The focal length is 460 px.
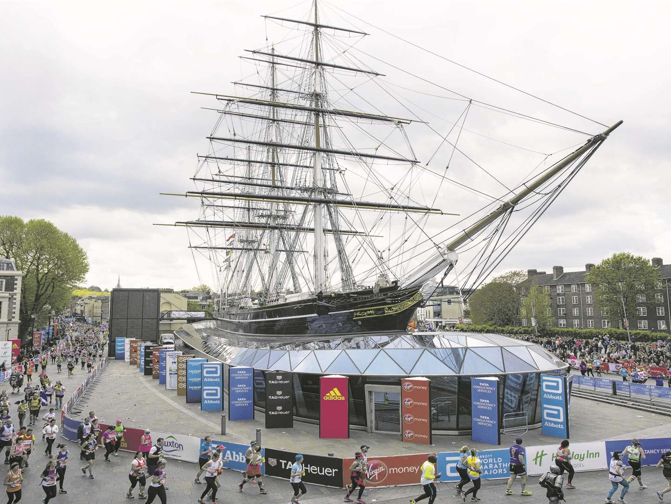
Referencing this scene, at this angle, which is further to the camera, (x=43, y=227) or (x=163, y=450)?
(x=43, y=227)

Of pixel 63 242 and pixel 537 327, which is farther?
pixel 537 327

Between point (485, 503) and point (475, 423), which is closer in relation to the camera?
point (485, 503)

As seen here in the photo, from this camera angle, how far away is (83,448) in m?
12.9

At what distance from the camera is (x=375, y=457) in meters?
12.2

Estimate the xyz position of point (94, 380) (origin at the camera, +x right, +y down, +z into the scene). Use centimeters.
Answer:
(-1683, 895, 3130)

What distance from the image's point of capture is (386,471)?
1216 centimetres

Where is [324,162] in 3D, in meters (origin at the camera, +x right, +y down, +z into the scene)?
(-1.07, -8.45, 43.24)

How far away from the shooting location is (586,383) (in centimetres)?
2745

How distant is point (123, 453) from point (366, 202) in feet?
91.4

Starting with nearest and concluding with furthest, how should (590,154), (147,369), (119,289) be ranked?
(590,154) < (147,369) < (119,289)

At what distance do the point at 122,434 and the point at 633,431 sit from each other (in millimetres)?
18752

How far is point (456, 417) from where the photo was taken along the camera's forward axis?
57.1 feet

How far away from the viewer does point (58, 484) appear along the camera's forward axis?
39.4ft

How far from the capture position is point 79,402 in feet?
76.1

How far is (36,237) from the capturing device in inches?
2161

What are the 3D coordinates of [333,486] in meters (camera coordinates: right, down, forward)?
(-0.05, 6.29, 12.26)

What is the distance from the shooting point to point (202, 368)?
22210 millimetres

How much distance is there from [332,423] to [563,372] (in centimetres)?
934

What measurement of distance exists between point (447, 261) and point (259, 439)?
16.0m

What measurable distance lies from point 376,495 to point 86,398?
63.6 feet

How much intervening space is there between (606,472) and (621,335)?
54221mm

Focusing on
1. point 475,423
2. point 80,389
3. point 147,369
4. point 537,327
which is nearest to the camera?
point 475,423
